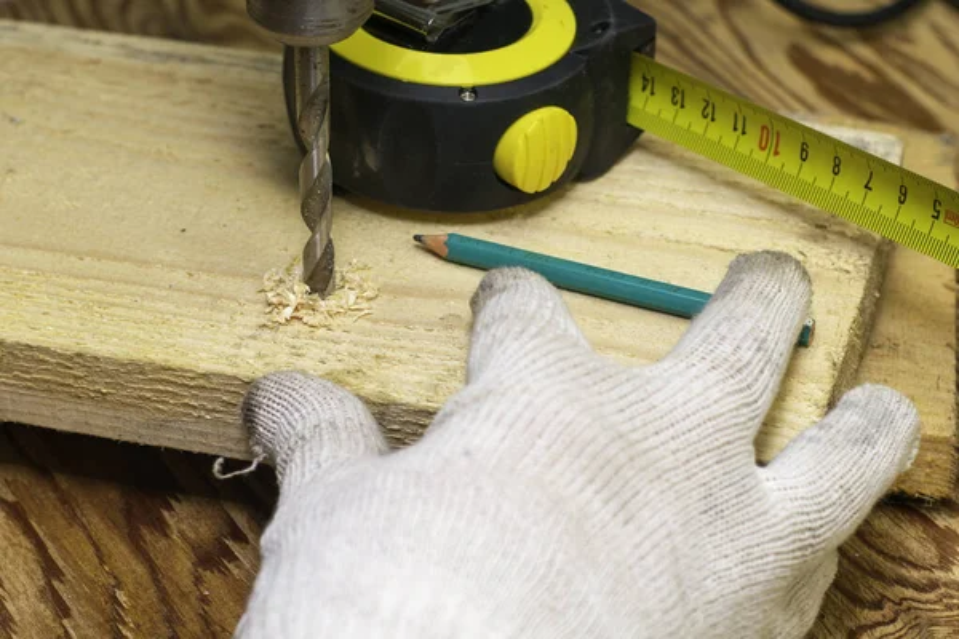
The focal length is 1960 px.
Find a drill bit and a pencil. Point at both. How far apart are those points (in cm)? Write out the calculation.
Drill bit: pixel (315, 162), depth ≈ 52.4 cm
Pencil: pixel (579, 275), depth ≈ 54.4 cm
Gap across the image ≈ 7.7 cm
Depth gap = 54.4 - 52.4 = 2.0 cm
Distance = √(gap across the image² + depth gap²) = √(7.7² + 2.0²) = 8.0 cm
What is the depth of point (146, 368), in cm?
51.7
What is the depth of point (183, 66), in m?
0.652
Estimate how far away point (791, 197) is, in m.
0.590
